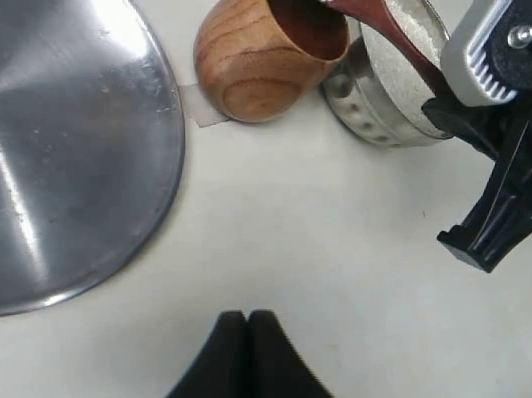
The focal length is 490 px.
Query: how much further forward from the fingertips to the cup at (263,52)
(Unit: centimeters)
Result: About 17.7 centimeters.
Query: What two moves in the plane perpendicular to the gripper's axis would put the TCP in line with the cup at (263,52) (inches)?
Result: 0.4 inches to the right, 2.4 inches up.
